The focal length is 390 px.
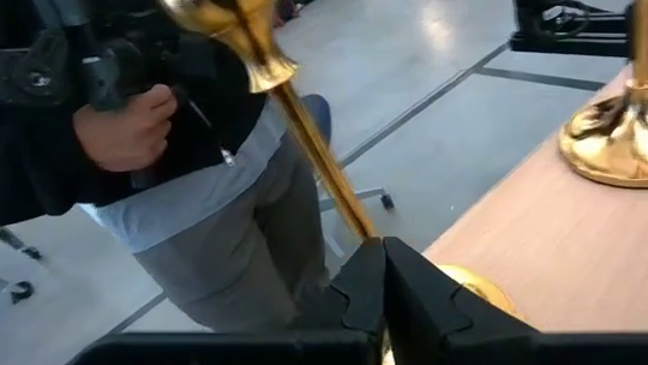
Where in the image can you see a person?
[137,124]

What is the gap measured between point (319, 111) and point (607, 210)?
54.39 inches

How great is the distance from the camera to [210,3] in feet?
0.234

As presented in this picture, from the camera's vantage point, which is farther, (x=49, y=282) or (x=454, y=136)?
(x=49, y=282)

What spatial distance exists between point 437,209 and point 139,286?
1.583 metres

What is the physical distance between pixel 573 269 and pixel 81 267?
2915 mm

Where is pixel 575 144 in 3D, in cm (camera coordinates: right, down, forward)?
(12.0, -1.8, 17.7)

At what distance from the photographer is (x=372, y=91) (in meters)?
2.518

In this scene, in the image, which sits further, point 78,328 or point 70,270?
point 70,270

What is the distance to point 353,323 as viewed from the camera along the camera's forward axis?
59mm

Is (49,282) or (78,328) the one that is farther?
(49,282)

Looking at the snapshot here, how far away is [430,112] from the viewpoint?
81.76 inches

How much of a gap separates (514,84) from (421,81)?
1.829 ft

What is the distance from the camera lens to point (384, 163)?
1888 millimetres

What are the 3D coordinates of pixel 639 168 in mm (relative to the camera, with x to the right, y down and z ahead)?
(130, -6, 152)

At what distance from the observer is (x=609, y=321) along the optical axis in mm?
121

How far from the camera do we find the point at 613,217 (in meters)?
0.147

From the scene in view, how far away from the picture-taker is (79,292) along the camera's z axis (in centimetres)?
228.8
